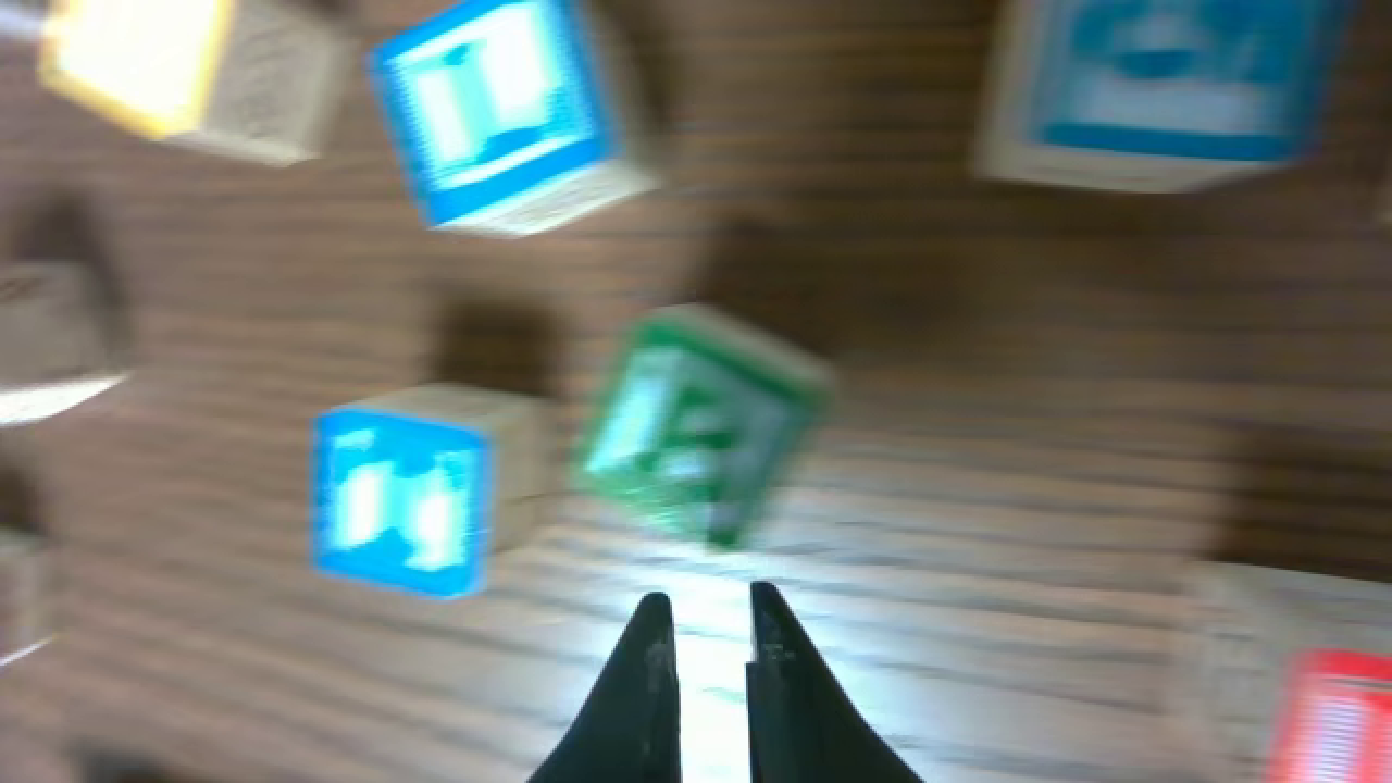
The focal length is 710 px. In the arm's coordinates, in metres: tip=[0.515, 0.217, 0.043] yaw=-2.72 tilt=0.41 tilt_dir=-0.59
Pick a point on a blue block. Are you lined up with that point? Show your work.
Blue block: pixel (403, 470)
Where the gripper would land: (742, 543)
Offset right in the picture ≈ -0.054 m
Offset up in the picture ≈ 0.017 m
Picture right, in the arm's axes = (cos(yaw), sin(yaw)) = (cos(-2.72), sin(-2.72)) = (-0.912, -0.409)
Picture up, in the arm's axes = (-sin(yaw), cos(yaw)) = (0.409, -0.912)
Move = offset right × picture right + offset up × picture up = -0.054 × (-0.912, -0.409) + 0.017 × (0.409, -0.912) = (0.056, 0.007) m
Goal = tip + move = (0.515, 0.217) + (0.056, 0.007) = (0.571, 0.224) m
Length of the move = √(0.056² + 0.007²) = 0.056 m
Lined up (within 0.02 m)? 0.056 ≥ 0.02, so no
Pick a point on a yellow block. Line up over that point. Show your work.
Yellow block: pixel (133, 51)
Where the gripper would land: (742, 543)
Offset right in the picture ≈ -0.101 m
Offset up in the picture ≈ 0.089 m
Picture right, in the arm's axes = (cos(yaw), sin(yaw)) = (cos(-2.72), sin(-2.72)) = (-0.912, -0.409)
Picture up, in the arm's axes = (-sin(yaw), cos(yaw)) = (0.409, -0.912)
Move = offset right × picture right + offset up × picture up = -0.101 × (-0.912, -0.409) + 0.089 × (0.409, -0.912) = (0.129, -0.040) m
Goal = tip + move = (0.515, 0.217) + (0.129, -0.040) = (0.644, 0.177) m
Length of the move = √(0.129² + (-0.040)²) = 0.135 m
Lined up before moving (within 0.02 m)? 0.135 ≥ 0.02, so no
